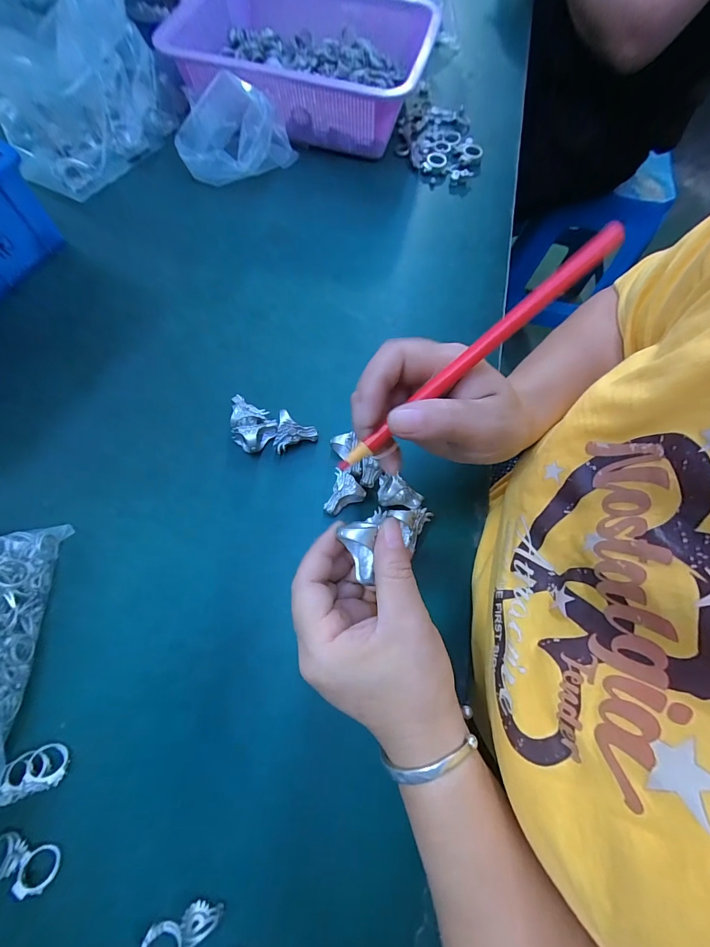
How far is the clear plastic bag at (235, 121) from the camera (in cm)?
41.5
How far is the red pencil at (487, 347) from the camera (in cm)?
18.0
